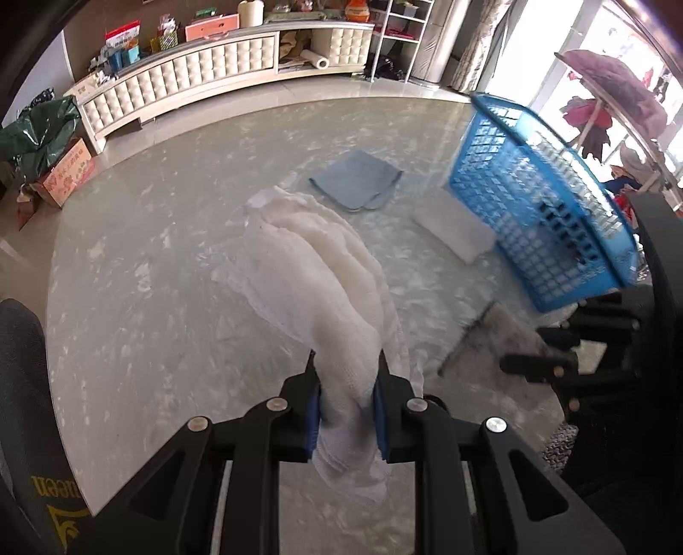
Relative to the camera, the folded blue-grey cloth at (357,179) sits at a depth of 28 centimetres.
The white foam block at (456,229) lies at roughly 27 centimetres from the camera.
Measured from the camera, pixel (205,214) is 24 centimetres away.
From the viewpoint of this photo, the blue plastic basket at (541,205) is 19 centimetres away.
Pixel (547,362) sits 13 centimetres from the camera.
Out of the white padded cloth at (316,273) and pixel (465,337), the one further from the camera is pixel (465,337).
The vector from the white padded cloth at (316,273) to the folded blue-grey cloth at (357,179) has a length of 20 centimetres.
